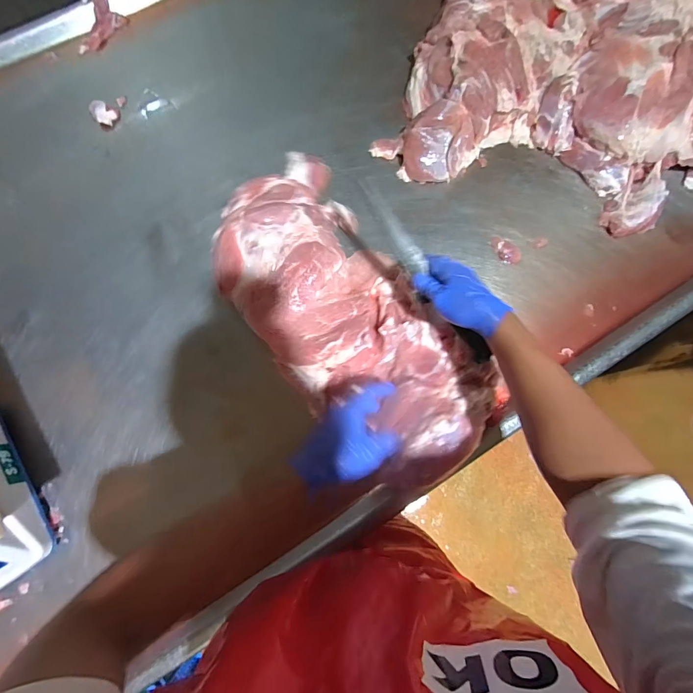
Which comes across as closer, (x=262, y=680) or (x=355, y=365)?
(x=262, y=680)

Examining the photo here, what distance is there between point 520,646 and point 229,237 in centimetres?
58.3

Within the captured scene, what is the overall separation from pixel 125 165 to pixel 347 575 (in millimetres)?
773

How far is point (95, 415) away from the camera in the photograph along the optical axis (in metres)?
0.599

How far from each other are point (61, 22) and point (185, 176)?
461mm

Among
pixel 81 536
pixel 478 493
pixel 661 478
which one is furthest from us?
pixel 478 493

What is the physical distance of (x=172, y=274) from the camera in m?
0.654

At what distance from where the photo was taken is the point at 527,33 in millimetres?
680

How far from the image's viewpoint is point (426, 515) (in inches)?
53.88

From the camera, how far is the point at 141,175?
690 millimetres

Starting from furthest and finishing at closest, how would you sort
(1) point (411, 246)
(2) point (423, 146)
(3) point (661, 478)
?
(2) point (423, 146)
(1) point (411, 246)
(3) point (661, 478)

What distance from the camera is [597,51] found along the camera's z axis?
26.46 inches

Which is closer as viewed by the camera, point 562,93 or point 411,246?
point 411,246

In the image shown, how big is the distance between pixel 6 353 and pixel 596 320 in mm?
1004

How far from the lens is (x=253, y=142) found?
734 mm

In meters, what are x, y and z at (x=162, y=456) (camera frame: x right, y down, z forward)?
(-0.288, 0.172, 0.581)

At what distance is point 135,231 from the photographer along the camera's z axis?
666mm

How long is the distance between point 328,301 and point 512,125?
511mm

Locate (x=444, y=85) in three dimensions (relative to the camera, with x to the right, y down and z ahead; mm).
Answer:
(176, -471, 669)

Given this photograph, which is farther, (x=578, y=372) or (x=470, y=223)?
(x=470, y=223)

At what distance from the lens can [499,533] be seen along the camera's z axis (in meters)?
1.314

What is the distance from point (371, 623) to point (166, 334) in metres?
0.522

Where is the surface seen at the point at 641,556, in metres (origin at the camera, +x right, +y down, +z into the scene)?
(0.215, 0.153, 0.271)
